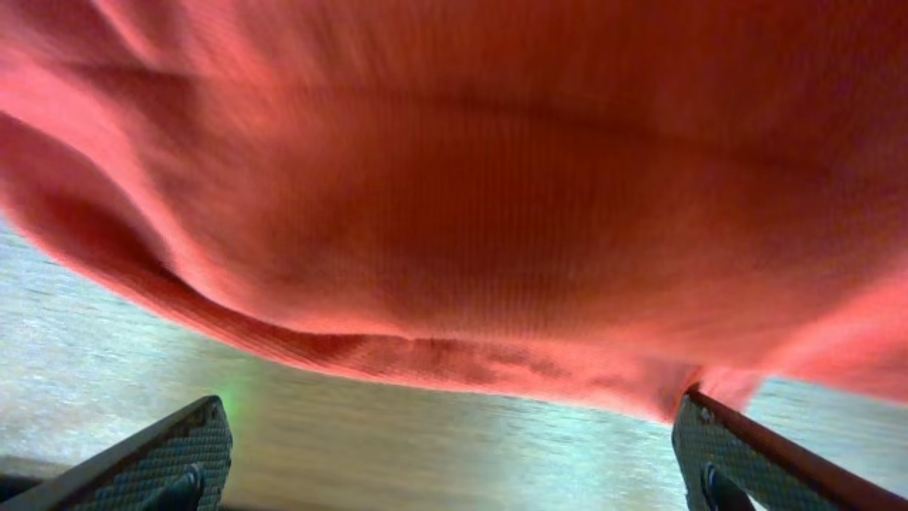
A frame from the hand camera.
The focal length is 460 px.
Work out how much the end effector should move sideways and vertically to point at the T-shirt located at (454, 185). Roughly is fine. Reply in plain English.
Relative to where the gripper currently aims, the T-shirt located at (454, 185) lies 0 cm to the right and 5 cm up.
